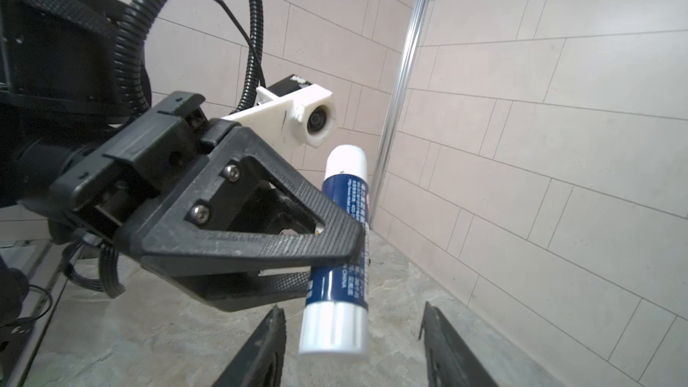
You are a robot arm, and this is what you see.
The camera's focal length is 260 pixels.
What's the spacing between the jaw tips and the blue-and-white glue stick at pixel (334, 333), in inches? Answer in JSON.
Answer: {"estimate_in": 0.3}
